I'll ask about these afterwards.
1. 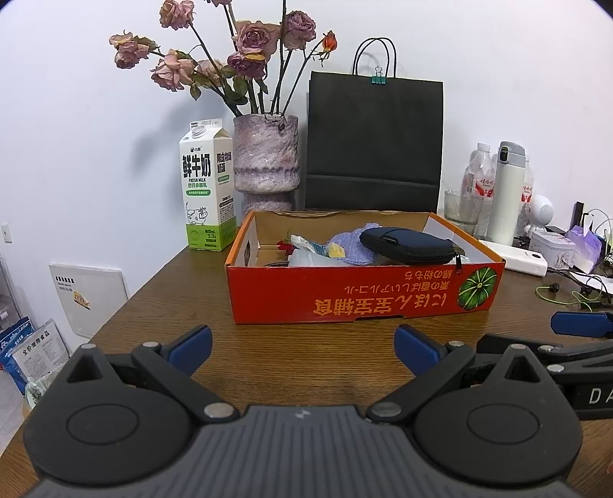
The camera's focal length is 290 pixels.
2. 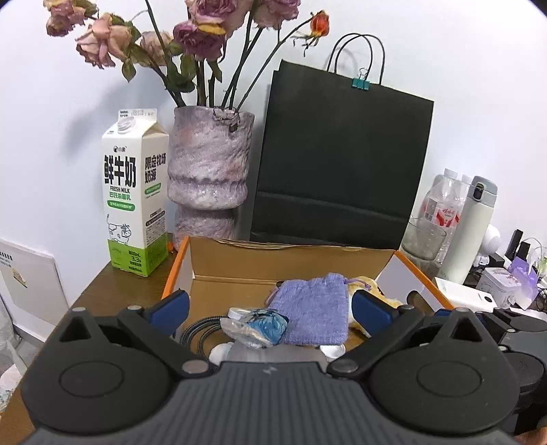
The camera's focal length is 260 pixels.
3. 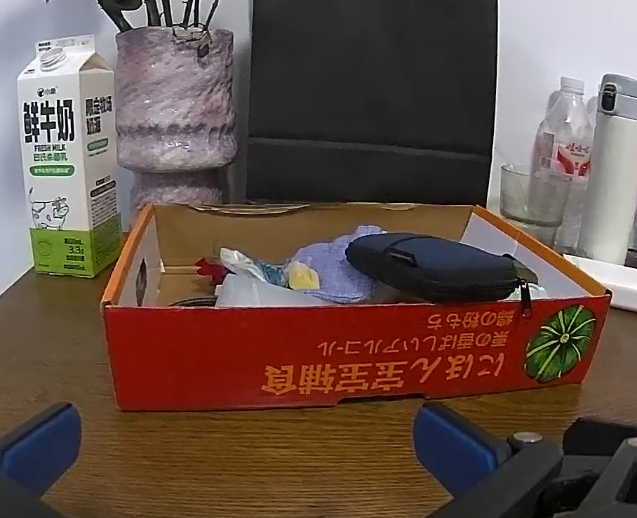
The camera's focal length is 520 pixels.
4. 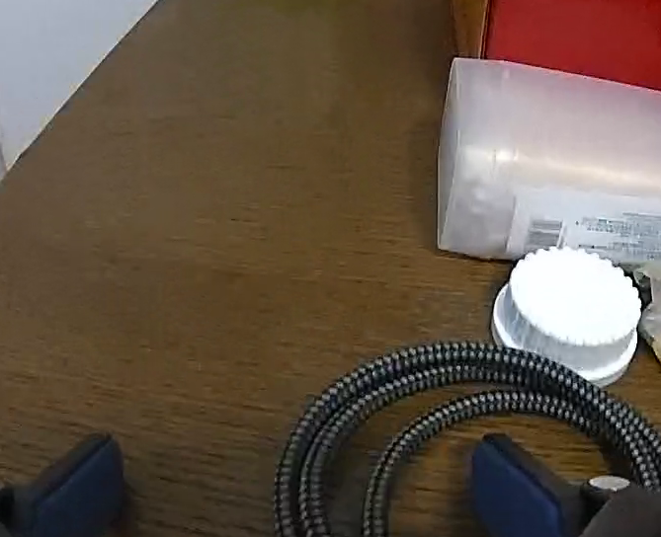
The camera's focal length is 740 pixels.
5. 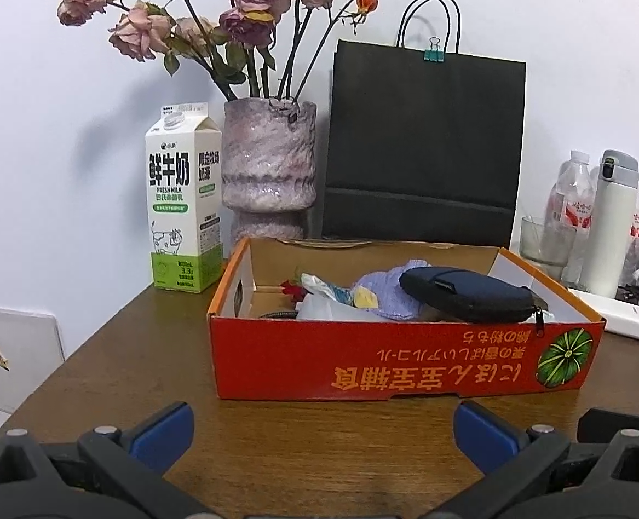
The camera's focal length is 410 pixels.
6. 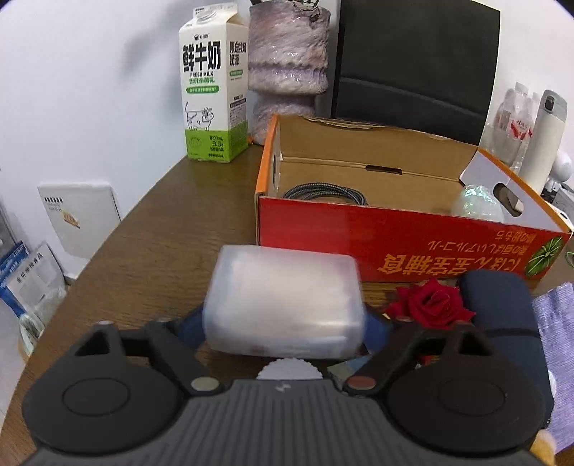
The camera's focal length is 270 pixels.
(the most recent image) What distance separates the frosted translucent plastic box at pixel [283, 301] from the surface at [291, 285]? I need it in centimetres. 1.1cm
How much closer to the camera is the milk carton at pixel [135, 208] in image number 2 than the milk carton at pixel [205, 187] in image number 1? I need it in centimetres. 15.7cm
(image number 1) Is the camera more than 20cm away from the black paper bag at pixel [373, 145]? yes
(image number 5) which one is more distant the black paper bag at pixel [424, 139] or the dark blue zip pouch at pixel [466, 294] the black paper bag
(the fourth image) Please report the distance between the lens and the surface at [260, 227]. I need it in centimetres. 23.0cm
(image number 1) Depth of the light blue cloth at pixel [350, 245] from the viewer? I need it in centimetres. 40.4cm
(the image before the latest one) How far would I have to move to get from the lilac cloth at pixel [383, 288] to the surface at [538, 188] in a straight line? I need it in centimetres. 38.2cm
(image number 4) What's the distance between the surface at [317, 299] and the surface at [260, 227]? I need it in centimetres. 3.6cm
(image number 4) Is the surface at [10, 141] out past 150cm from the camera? no
